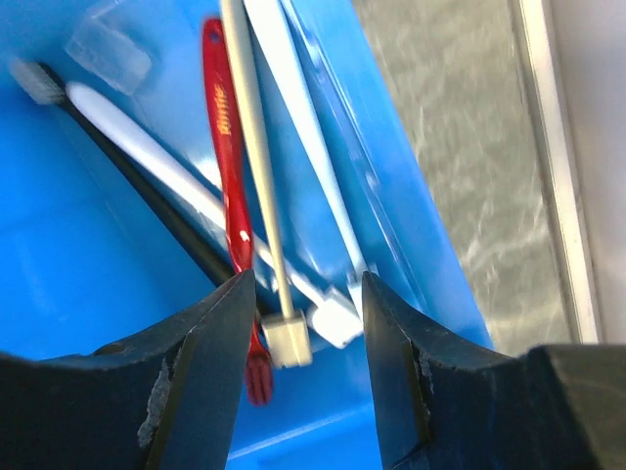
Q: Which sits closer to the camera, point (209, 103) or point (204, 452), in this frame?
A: point (204, 452)
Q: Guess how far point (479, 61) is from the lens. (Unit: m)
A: 0.178 meters
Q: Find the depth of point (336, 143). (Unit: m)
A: 0.190 meters
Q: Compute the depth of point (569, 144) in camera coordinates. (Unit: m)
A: 0.199 meters
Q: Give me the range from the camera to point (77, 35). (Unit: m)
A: 0.178 meters
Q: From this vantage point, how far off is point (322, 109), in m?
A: 0.185 meters
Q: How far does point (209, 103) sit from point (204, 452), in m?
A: 0.143 meters
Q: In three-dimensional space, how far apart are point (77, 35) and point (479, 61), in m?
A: 0.189 meters
